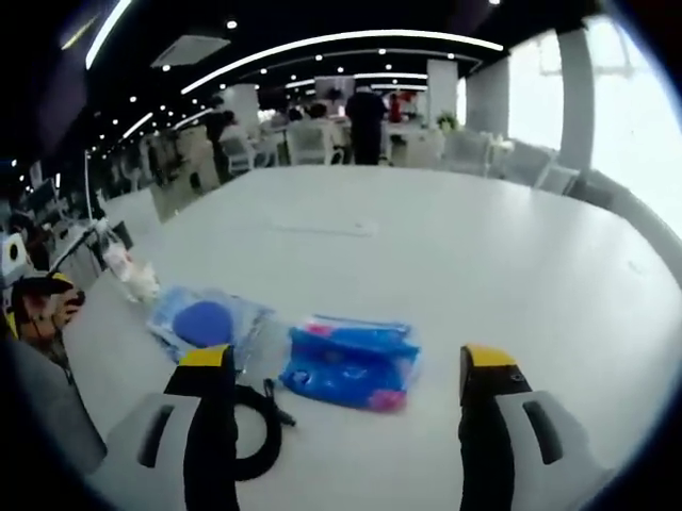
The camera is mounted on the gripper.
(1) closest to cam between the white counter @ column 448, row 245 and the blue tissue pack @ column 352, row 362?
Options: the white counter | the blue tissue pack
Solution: the blue tissue pack
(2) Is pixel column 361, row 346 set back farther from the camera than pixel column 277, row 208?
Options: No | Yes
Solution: No
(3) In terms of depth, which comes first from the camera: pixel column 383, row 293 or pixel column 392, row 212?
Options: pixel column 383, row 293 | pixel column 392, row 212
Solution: pixel column 383, row 293
